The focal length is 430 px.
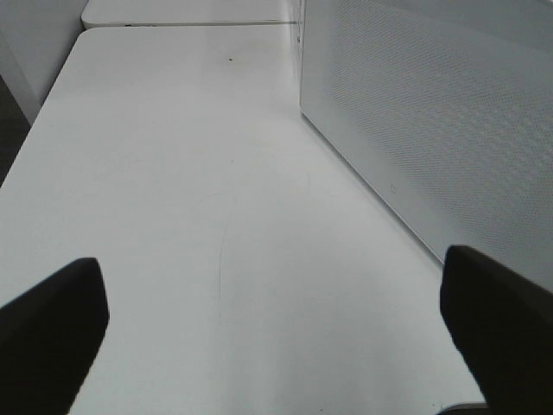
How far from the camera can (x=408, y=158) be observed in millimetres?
387

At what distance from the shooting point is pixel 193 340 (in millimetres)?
358

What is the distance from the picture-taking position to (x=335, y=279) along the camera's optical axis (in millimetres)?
394

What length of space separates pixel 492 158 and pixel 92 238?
363 millimetres

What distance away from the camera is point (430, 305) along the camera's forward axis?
377mm

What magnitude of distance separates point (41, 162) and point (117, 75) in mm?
178

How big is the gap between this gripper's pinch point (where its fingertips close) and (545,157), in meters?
0.226

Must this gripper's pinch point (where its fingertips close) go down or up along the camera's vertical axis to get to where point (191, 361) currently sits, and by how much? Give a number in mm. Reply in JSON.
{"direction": "down", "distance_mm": 108}

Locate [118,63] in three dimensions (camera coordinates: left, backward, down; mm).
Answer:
(229, -630, -183)

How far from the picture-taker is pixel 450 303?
118mm

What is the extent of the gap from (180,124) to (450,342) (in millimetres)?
385

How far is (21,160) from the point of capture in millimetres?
500

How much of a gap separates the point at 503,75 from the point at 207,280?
0.286 m

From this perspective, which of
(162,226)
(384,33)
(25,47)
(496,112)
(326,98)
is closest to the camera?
(496,112)

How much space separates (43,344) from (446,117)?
0.309 meters

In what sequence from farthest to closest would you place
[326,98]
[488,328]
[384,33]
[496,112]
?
1. [326,98]
2. [384,33]
3. [496,112]
4. [488,328]

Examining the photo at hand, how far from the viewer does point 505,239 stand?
31.9 cm

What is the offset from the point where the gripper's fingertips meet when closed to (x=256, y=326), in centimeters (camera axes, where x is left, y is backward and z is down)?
(1.6, -24.5, 8.6)

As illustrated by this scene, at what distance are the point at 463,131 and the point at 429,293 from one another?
0.151m

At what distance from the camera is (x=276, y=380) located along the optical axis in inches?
13.26

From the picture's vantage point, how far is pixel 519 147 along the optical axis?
280 millimetres

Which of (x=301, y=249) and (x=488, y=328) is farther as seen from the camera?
(x=301, y=249)

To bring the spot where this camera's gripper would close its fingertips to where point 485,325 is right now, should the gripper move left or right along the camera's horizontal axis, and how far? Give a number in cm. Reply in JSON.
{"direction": "right", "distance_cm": 5.0}

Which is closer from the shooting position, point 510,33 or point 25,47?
point 510,33

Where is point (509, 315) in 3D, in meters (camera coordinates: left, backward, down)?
(-0.050, -0.092, 0.027)

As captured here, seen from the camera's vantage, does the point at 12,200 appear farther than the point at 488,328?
Yes

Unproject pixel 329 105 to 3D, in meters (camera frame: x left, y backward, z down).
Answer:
(-0.061, -0.475, -0.093)
